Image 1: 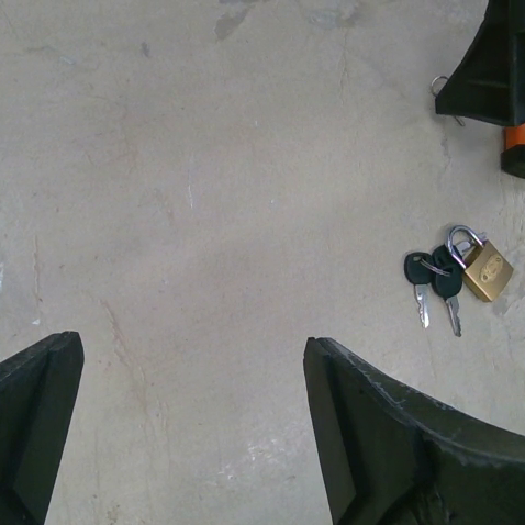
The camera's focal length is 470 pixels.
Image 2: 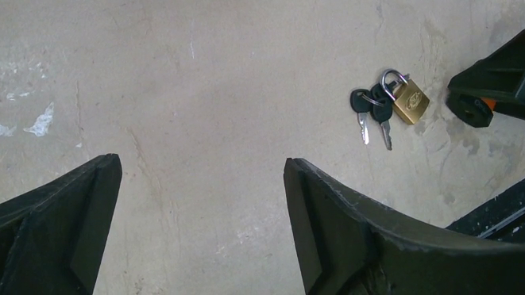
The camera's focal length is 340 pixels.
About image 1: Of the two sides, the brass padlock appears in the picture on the right.
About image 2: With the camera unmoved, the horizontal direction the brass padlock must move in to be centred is left.
